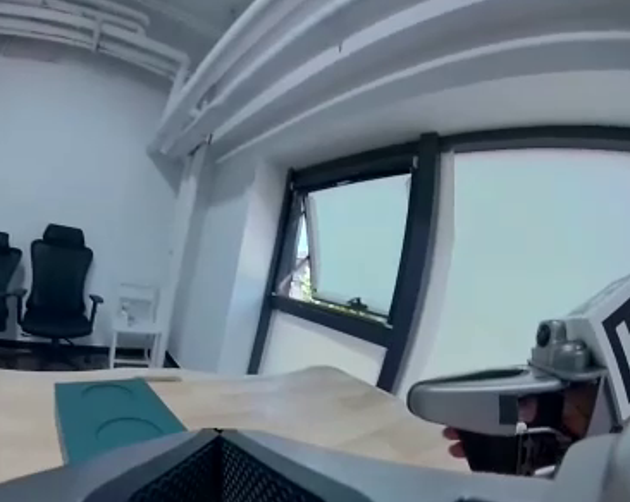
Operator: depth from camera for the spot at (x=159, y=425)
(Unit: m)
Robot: Approximately 0.23 m
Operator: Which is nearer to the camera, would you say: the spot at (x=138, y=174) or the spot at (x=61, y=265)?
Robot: The spot at (x=61, y=265)
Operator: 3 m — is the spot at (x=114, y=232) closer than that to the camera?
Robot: Yes
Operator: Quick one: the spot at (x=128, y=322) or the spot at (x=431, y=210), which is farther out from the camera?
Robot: The spot at (x=128, y=322)
